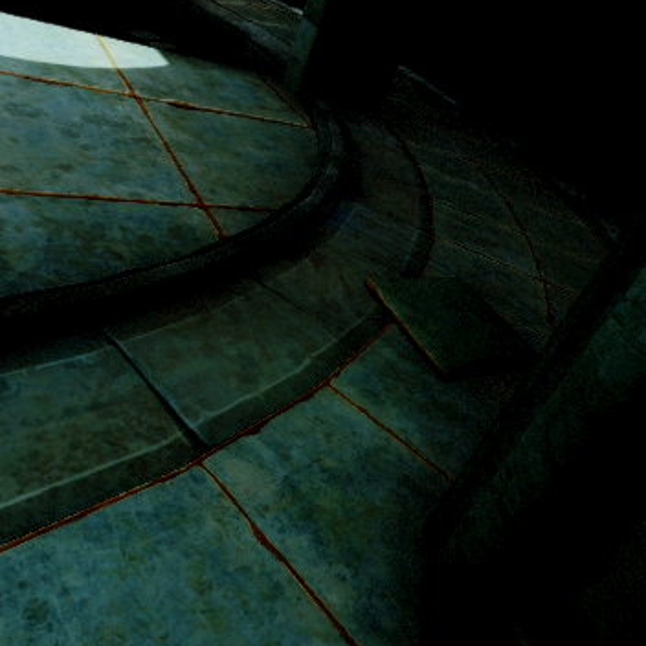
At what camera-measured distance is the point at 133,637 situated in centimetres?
162

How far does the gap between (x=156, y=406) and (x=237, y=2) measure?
8428mm

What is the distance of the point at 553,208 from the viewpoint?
236 inches

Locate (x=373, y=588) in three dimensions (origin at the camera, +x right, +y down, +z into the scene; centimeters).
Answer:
(17, 83, 193)

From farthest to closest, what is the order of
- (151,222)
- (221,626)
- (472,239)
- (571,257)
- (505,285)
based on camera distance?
(571,257) > (472,239) > (505,285) > (151,222) > (221,626)

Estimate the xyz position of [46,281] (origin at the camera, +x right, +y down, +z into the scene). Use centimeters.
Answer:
(-116, -19, 264)

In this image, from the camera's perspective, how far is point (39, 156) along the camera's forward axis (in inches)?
135

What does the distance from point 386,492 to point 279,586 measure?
56 centimetres

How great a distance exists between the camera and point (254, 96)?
5.64 meters

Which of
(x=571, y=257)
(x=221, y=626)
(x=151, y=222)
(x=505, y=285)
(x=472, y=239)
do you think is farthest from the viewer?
(x=571, y=257)

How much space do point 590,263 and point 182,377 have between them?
13.2 ft

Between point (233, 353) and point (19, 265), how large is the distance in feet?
3.30

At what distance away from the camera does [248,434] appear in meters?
2.25

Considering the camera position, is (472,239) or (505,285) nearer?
(505,285)

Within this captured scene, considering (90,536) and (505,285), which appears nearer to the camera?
(90,536)

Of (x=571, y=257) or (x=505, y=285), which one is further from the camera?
(x=571, y=257)

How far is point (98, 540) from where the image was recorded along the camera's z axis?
1.79 metres

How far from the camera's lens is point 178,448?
2109mm

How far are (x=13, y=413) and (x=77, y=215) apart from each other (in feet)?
4.57

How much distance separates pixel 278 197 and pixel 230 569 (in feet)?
8.97

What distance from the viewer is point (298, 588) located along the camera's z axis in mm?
1857

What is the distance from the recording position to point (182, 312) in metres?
2.67

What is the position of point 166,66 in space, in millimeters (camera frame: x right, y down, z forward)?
(-1430, -2391, 5410)
